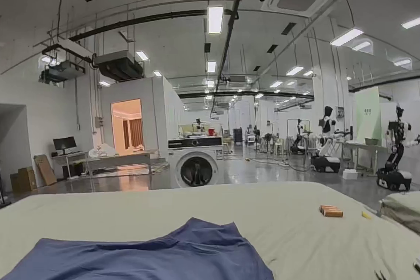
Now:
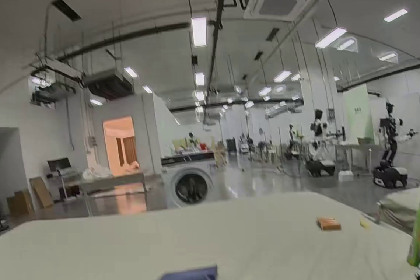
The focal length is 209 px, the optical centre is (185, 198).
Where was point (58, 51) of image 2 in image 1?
[70, 30]
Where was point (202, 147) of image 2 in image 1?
[210, 132]
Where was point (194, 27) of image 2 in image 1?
[210, 15]
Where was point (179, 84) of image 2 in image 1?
[190, 70]
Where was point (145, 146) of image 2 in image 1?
[152, 129]
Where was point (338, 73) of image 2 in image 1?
[350, 73]
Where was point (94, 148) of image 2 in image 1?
[100, 129]
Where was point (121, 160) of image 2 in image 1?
[127, 142]
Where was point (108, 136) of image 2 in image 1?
[115, 117]
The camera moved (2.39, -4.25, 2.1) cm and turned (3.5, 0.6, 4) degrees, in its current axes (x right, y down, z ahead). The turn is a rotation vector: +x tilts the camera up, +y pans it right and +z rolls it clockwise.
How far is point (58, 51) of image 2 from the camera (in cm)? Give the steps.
In image 1: (70, 30)
Lens distortion: too large to triangulate
Estimated depth ~ 514.3 cm
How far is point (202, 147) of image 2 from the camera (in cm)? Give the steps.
In image 1: (210, 132)
Lens distortion: small
Without the rotation = (210, 132) rotated by (-3.5, -0.6, -4) degrees = (203, 144)
Parallax in y = 144 - 147 = -3 px, too small to triangulate
Estimated depth ~ 232.0 cm
